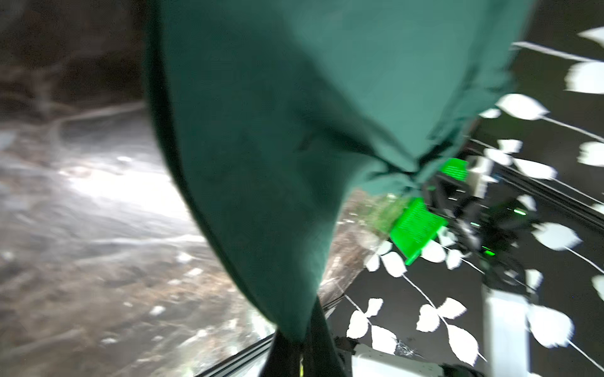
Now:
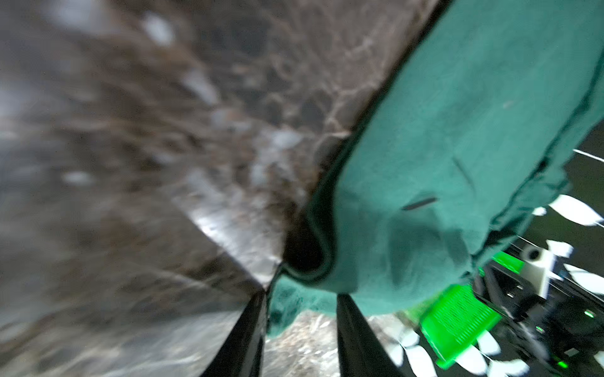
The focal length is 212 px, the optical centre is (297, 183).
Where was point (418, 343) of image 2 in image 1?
[391, 249]
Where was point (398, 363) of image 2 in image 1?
[375, 267]
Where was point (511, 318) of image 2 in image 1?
[451, 217]
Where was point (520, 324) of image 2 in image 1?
[459, 221]
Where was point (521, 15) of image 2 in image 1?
out of view
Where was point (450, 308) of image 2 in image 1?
[411, 218]
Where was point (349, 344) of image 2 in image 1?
on the gripper
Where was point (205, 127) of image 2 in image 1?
out of view
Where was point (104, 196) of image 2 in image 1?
out of view
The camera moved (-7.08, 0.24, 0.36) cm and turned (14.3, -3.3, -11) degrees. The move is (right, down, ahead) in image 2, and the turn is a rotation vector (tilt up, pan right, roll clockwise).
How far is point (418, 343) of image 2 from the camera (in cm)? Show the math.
Match in image 1: (391, 249)
Lens distortion: small, but non-square pixels can throw off triangulation
Depth by eye ≈ 74.1 cm
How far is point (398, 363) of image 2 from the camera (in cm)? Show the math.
Match in image 1: (375, 267)
Lens distortion: small, but non-square pixels can throw off triangulation
Depth by eye ≈ 73.7 cm
